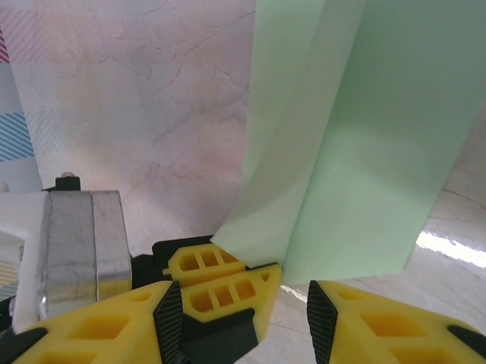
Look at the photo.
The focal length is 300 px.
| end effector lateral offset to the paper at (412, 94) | right 61 millimeters |
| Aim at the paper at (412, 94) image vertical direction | up |
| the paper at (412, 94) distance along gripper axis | 43 millimeters |
